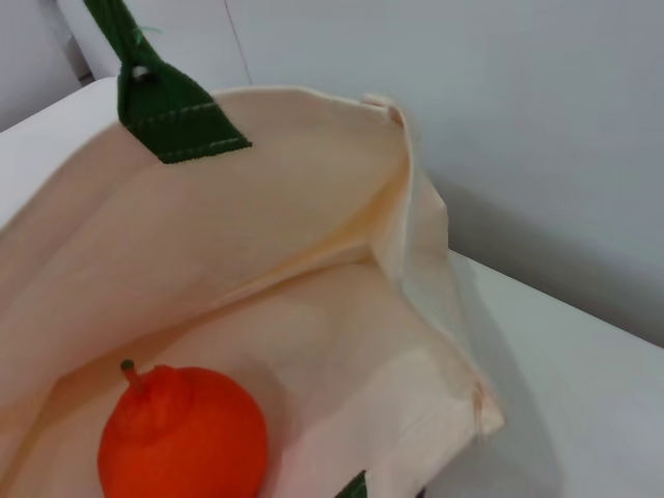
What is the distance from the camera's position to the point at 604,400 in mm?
331

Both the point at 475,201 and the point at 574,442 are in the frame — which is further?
the point at 475,201

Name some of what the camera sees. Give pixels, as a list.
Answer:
- orange (183,432)
- white handbag (259,240)

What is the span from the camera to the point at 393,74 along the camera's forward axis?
1.397 ft

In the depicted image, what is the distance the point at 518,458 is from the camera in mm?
318

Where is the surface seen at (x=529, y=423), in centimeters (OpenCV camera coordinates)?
(9.9, 9.1, 33.1)

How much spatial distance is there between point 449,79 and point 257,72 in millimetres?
211

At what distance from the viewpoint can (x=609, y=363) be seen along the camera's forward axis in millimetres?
347

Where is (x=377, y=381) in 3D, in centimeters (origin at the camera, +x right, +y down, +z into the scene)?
(2.1, 7.4, 35.3)

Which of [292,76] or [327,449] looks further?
[292,76]

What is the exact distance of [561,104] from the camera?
34.5 centimetres

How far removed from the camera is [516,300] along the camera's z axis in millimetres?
393

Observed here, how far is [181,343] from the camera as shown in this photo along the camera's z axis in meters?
0.405

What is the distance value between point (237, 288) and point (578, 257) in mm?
220

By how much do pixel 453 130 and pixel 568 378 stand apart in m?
0.172

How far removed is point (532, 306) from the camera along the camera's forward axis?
0.386 meters

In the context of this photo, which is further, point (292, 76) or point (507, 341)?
point (292, 76)

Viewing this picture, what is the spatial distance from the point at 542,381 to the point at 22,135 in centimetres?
63.9
